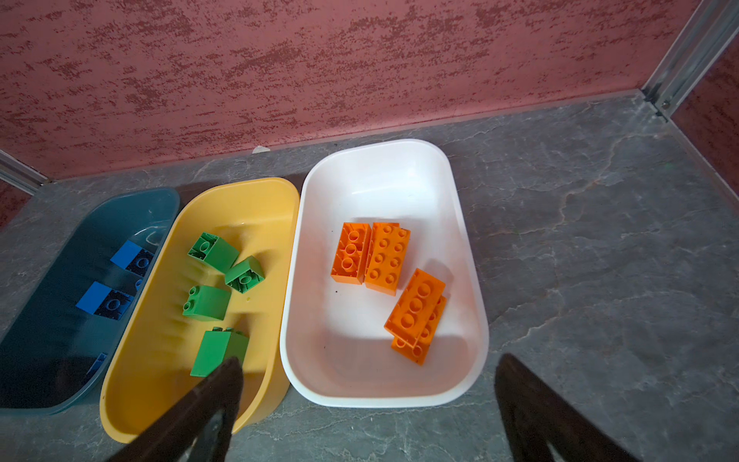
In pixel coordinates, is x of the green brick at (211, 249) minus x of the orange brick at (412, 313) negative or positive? negative
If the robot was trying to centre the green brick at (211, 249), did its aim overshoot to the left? no
